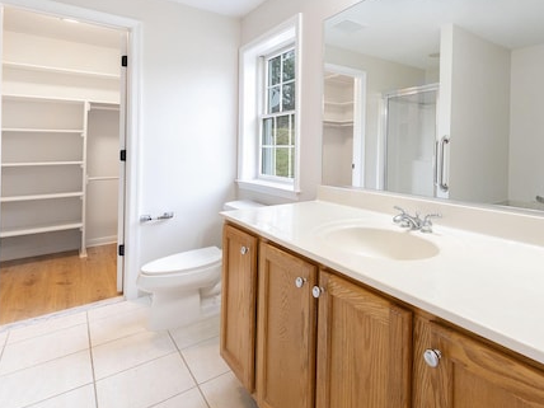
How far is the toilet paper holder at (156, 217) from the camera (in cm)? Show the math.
Edge pixels: (139, 219), (174, 215)
Physical span ≈ 27.5 cm
Apparent span = √((174 − 139)² + (219 − 215)²) = 35 px
Focal length ≈ 330 px
Depth = focal length × physical span / apparent span = 330 × 27.5 / 35 = 259.3 cm
